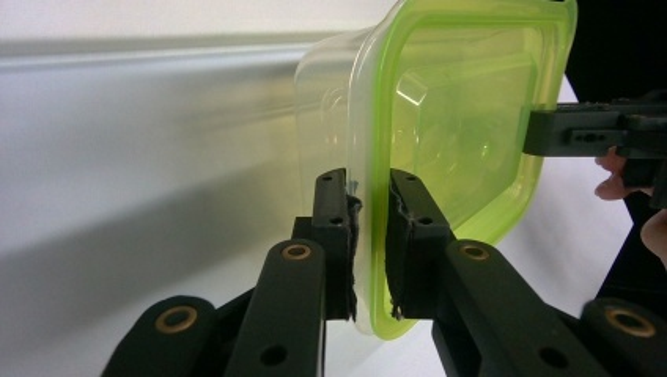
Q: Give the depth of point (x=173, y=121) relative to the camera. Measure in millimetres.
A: That's 135 mm.
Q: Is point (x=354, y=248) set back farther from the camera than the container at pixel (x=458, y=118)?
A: no
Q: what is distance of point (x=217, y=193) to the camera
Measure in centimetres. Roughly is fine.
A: Somewhere near 14 cm.
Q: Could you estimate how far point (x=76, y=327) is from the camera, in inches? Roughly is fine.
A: 4 in from the camera.
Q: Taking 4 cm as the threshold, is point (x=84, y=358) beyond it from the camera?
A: yes
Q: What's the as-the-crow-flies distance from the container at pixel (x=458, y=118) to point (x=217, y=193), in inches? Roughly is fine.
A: I'd say 5 in.
